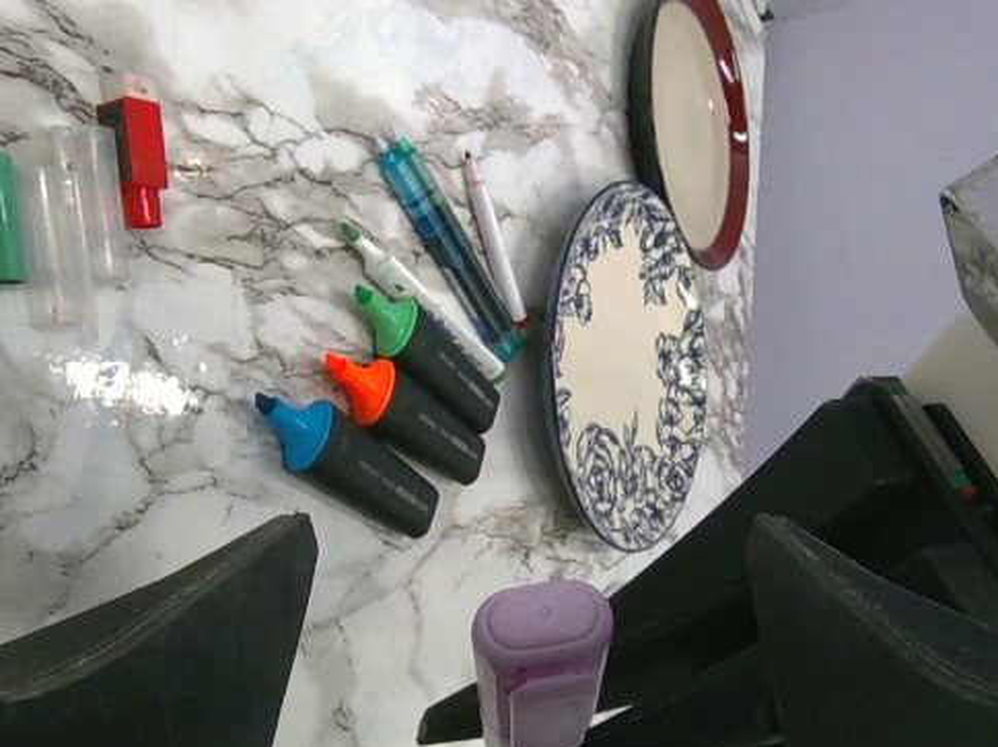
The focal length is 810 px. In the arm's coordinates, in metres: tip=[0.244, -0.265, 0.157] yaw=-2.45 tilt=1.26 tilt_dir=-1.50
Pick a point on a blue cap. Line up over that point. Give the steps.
Blue cap: pixel (301, 427)
Where the gripper would land: (83, 512)
Gap right in the picture ≈ 0.064 m
Gap up in the picture ≈ 0.025 m
Picture right, in the arm's axes = (cos(yaw), sin(yaw)) = (cos(-2.45), sin(-2.45)) = (-0.770, -0.638)
Picture up, in the arm's axes = (-sin(yaw), cos(yaw)) = (0.638, -0.770)
Move = gap right × picture right + gap up × picture up = 0.064 × (-0.770, -0.638) + 0.025 × (0.638, -0.770) = (-0.033, -0.060) m
New position = tip + move = (0.244, -0.265) + (-0.033, -0.060) = (0.211, -0.325) m
Distance to move = √((-0.033)² + (-0.060)²) = 0.068 m
Lined up to begin with (within 0.02 m)? 0.068 ≥ 0.02, so no
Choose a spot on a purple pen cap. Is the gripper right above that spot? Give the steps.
Purple pen cap: pixel (540, 634)
Where the gripper would land: (83, 512)
Gap right in the picture ≈ -0.014 m, after correcting for the viewing angle (in raw pixels, the point is right of the landing spot)
Gap up in the picture ≈ -0.013 m
Picture right, in the arm's axes = (cos(yaw), sin(yaw)) = (cos(-2.45), sin(-2.45)) = (-0.770, -0.638)
Picture up, in the arm's axes = (-sin(yaw), cos(yaw)) = (0.638, -0.770)
Move = gap right × picture right + gap up × picture up = -0.014 × (-0.770, -0.638) + (-0.013) × (0.638, -0.770) = (0.002, 0.019) m
New position = tip + move = (0.244, -0.265) + (0.002, 0.019) = (0.246, -0.246) m
Distance to move = √(0.002² + 0.019²) = 0.019 m
Lined up (within 0.02 m)? 0.019 < 0.02, so yes
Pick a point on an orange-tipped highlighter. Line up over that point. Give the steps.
Orange-tipped highlighter: pixel (387, 402)
Where the gripper would land: (83, 512)
Gap right in the picture ≈ 0.103 m
Gap up in the picture ≈ 0.035 m
Picture right, in the arm's axes = (cos(yaw), sin(yaw)) = (cos(-2.45), sin(-2.45)) = (-0.770, -0.638)
Picture up, in the arm's axes = (-sin(yaw), cos(yaw)) = (0.638, -0.770)
Move = gap right × picture right + gap up × picture up = 0.103 × (-0.770, -0.638) + 0.035 × (0.638, -0.770) = (-0.057, -0.093) m
New position = tip + move = (0.244, -0.265) + (-0.057, -0.093) = (0.187, -0.358) m
Distance to move = √((-0.057)² + (-0.093)²) = 0.109 m
Lined up to begin with (within 0.02 m)? 0.109 ≥ 0.02, so no
